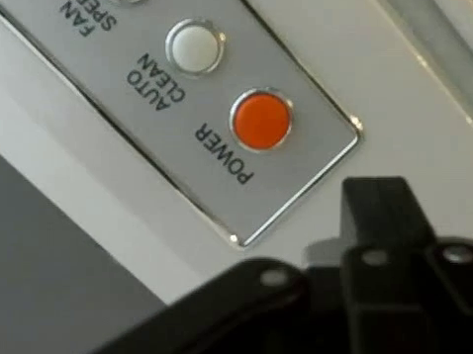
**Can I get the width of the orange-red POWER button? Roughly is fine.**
About 16 mm across.

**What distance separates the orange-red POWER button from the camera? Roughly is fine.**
Estimated at 194 mm.

